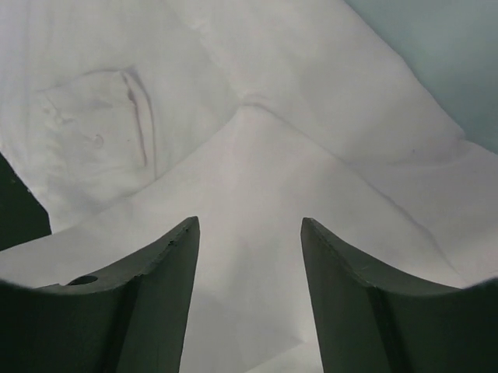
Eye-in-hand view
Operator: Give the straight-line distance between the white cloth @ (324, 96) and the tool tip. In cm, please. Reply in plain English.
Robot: Distance is 10.5 cm.
